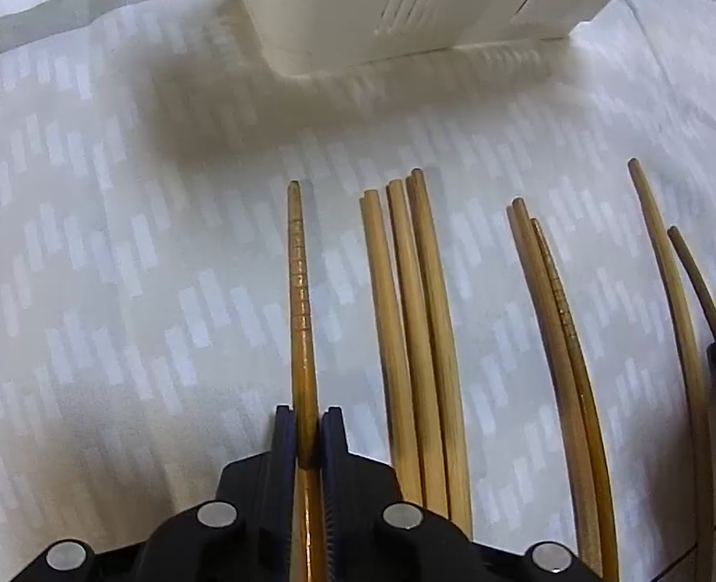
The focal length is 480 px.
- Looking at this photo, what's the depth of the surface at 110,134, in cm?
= 12.8
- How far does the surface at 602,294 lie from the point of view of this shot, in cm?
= 15.4
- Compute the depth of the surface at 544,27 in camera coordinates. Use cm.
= 15.4
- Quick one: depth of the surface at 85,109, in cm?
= 12.7
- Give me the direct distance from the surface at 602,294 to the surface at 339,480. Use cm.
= 11.7
